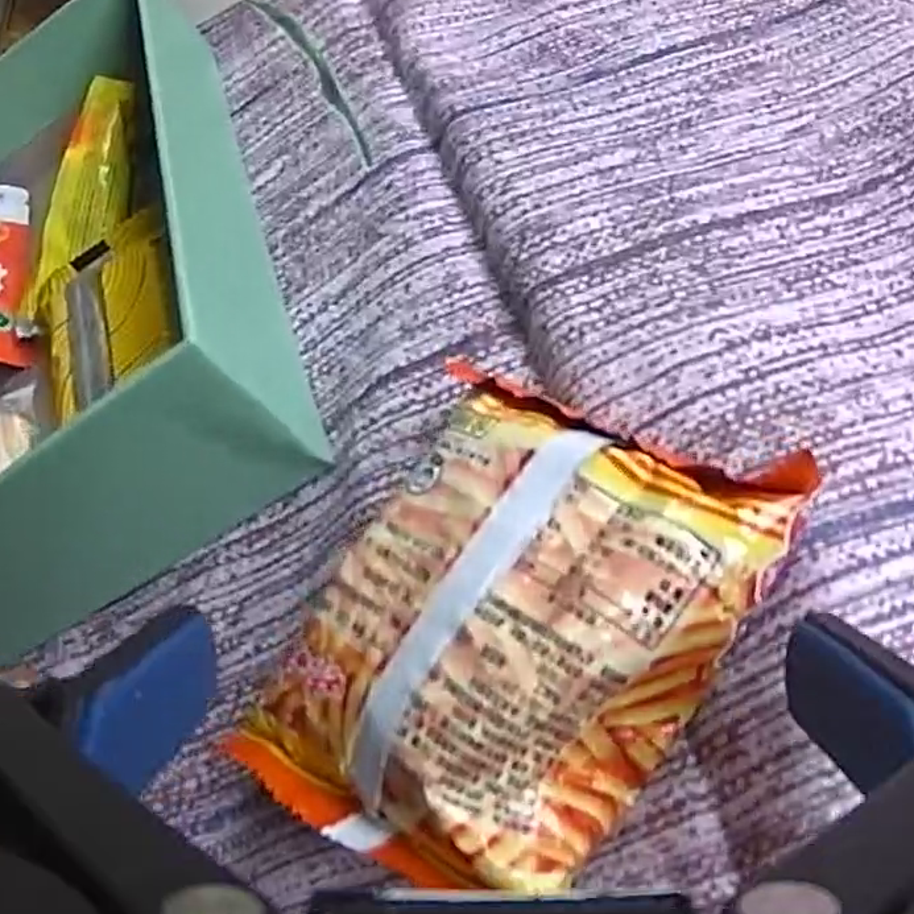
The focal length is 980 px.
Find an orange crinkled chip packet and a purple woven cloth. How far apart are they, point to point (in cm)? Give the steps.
Orange crinkled chip packet: pixel (526, 639), depth ≈ 16.0 cm
Purple woven cloth: pixel (856, 203), depth ≈ 23.2 cm
Offset across the image ≈ 12.2 cm
Depth offset = 23.2 − 16.0 = 7.2 cm
Straight-line distance = √(offset across the image² + depth offset²) = √(12.2² + 7.2²) = 14.2 cm
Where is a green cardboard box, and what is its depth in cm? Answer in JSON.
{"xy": [249, 362], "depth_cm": 22.2}
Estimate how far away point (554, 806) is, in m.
0.16
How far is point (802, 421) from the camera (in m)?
0.19
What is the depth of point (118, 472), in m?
0.21
